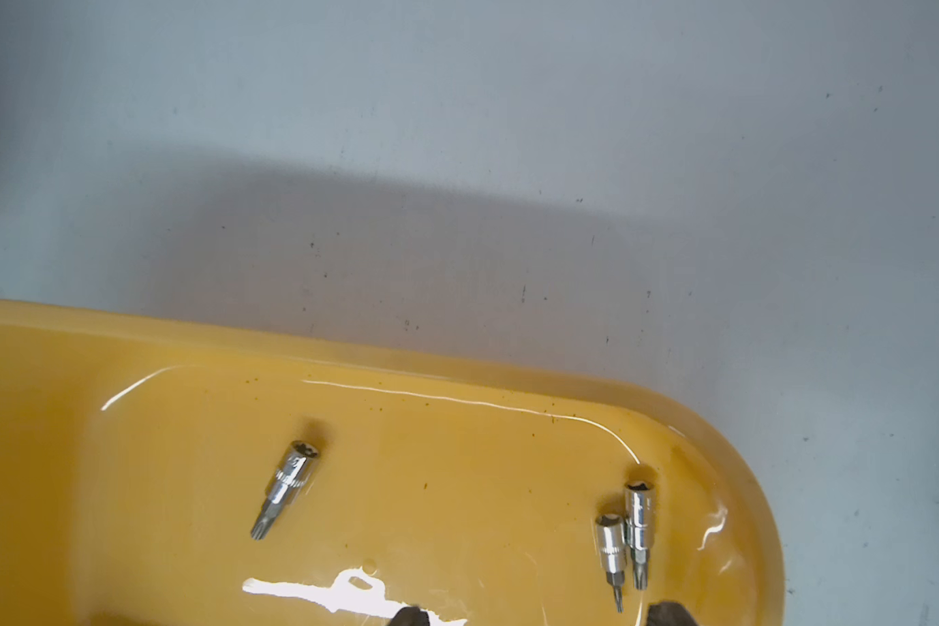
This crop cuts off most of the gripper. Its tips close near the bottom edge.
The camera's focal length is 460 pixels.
- the shallow yellow plastic storage box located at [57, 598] sideways distance from gripper: 173 millimeters to the left
- the shallow yellow plastic storage box forward distance from tips along the tool axis: 54 millimeters
